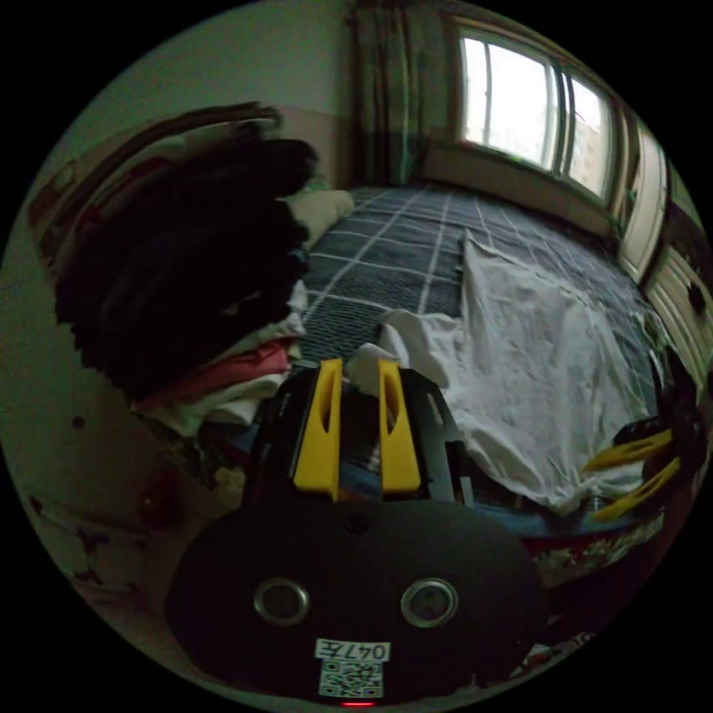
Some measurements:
Checking: how far is pixel column 330, row 303 from my camera right now? Answer: ~48.6 cm
Which one is less deep in the scene, pixel column 541, row 379 or pixel column 355, row 221? Answer: pixel column 541, row 379
Measure the straight-line distance from pixel column 233, row 342 to pixel column 268, row 321. Answer: ~6.7 cm
